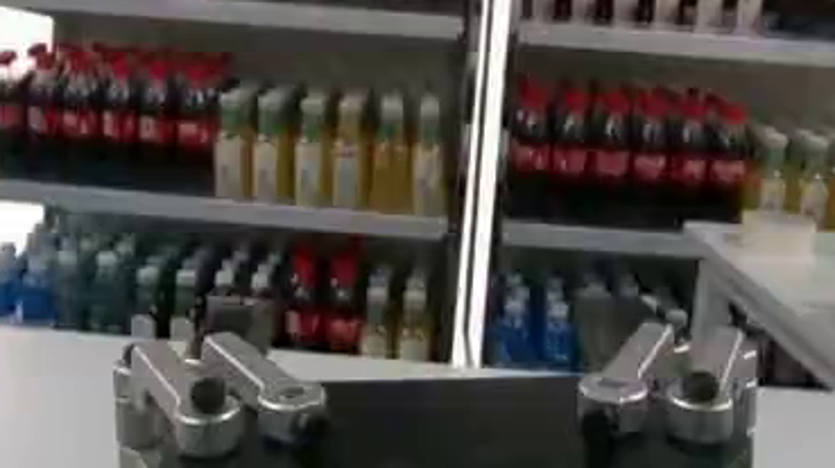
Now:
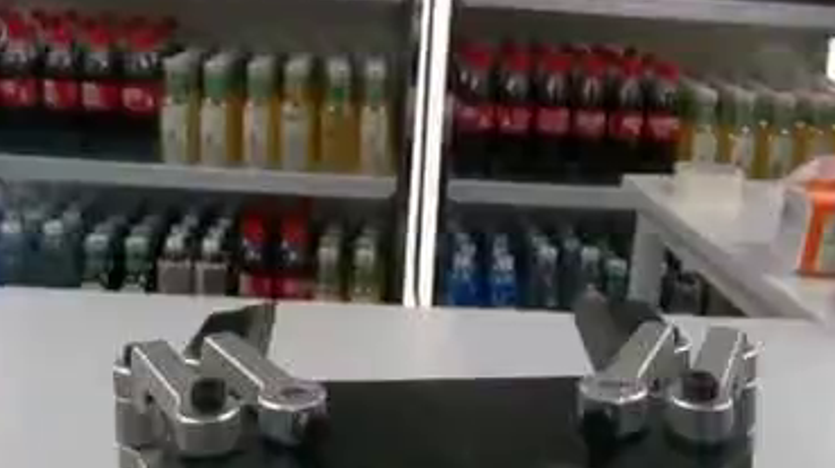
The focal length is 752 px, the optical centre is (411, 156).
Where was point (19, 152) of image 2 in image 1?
[77, 183]
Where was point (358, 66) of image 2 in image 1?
[412, 104]
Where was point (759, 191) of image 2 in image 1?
[833, 245]
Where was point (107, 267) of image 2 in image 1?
[158, 300]
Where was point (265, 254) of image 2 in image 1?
[314, 292]
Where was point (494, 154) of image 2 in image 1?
[549, 196]
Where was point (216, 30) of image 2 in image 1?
[271, 66]
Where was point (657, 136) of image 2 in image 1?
[721, 182]
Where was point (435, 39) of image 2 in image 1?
[491, 77]
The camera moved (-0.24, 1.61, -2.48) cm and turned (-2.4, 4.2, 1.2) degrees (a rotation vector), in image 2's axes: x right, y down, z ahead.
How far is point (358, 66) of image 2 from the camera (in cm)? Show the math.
Same point in image 1: (412, 104)
Lens distortion: small
Corrected for the turn = (412, 104) rotated by (2.4, -4.2, -1.2) degrees = (355, 73)
Shift in y = 73 - 66 = 7 px, too small to triangulate
Depth by eye ~ 140.7 cm
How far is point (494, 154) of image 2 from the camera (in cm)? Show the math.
Same point in image 1: (549, 196)
Lens distortion: small
Corrected for the turn = (549, 196) rotated by (2.4, -4.2, -1.2) degrees = (493, 162)
Shift in y = 162 - 154 = 8 px, too small to triangulate
Depth by eye ~ 141.6 cm
